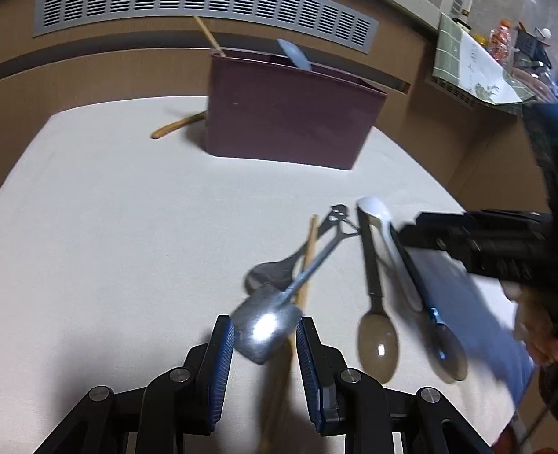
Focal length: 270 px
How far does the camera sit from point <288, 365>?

0.133 m

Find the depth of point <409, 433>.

0.057 m

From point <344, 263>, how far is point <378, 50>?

0.488 m

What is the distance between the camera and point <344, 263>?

0.202 m

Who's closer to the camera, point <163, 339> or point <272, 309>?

point <163, 339>

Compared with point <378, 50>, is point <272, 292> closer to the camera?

yep

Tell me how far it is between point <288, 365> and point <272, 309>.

0.036 m

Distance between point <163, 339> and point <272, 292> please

0.072 m

